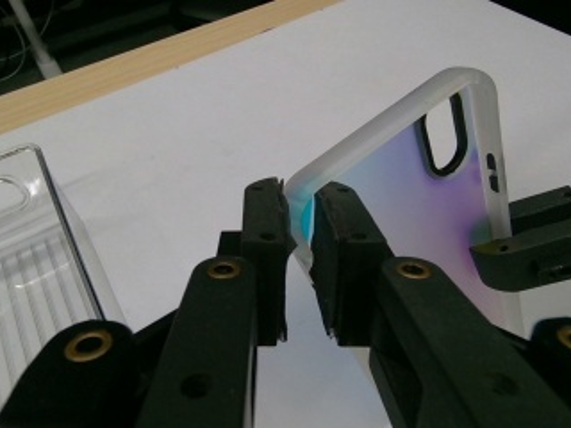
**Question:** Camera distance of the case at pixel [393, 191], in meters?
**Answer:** 0.119

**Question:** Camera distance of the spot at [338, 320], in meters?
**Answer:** 0.087

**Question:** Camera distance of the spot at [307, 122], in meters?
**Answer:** 0.358

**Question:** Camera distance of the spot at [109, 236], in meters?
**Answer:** 0.280

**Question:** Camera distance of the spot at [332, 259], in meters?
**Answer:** 0.085

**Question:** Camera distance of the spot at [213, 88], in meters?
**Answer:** 0.388

